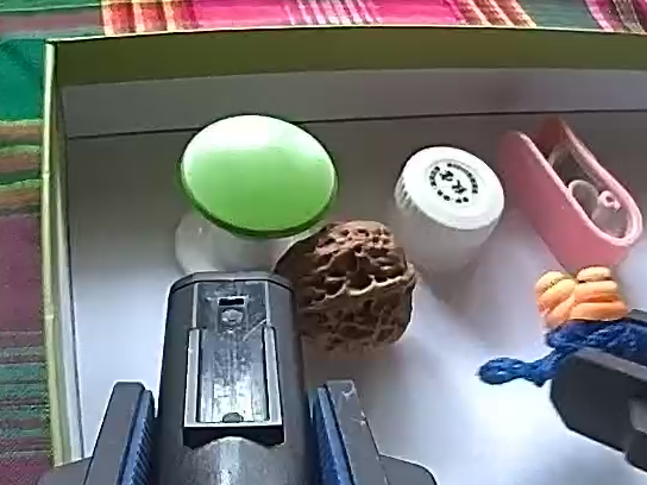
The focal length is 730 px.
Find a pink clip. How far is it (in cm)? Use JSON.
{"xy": [585, 216], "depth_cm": 17.4}
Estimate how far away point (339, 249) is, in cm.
15.1
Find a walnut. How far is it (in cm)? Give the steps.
Location: (353, 281)
Edges: (328, 225), (374, 346)
Size in the image = √((374 - 328)² + (346 - 225)²) = 129 px
True size ≈ 2.8 cm
Distance from the camera = focal length × true size / size in the image = 730 × 2.8 / 129 = 15.8 cm
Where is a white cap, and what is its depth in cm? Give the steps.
Location: (446, 200)
Edges: (398, 180), (485, 238)
Size in the image = √((485 - 398)² + (238 - 180)²) = 105 px
True size ≈ 2.5 cm
Distance from the camera = focal length × true size / size in the image = 730 × 2.5 / 105 = 17.4 cm
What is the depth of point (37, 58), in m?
0.217
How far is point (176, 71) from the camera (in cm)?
18.5
